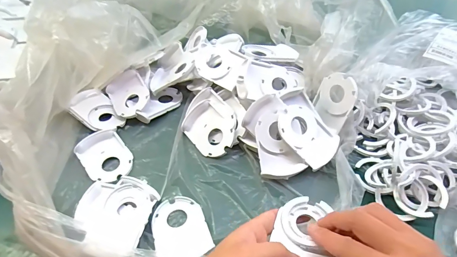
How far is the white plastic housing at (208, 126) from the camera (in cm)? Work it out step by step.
Edges: (189, 103), (232, 146)
Real span ~ 8.4 cm
Span in pixels = sqrt((232 - 189)**2 + (146 - 103)**2) = 61 px
Focal length ~ 300 px
Distance from the camera = focal length * real span / span in pixels = 300 * 8.4 / 61 = 41.3 cm
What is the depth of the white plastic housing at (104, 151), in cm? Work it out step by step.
Edges: (90, 134), (117, 179)
Real span ~ 6.9 cm
Span in pixels = sqrt((117 - 90)**2 + (179 - 134)**2) = 52 px
Distance from the camera = focal length * real span / span in pixels = 300 * 6.9 / 52 = 39.8 cm
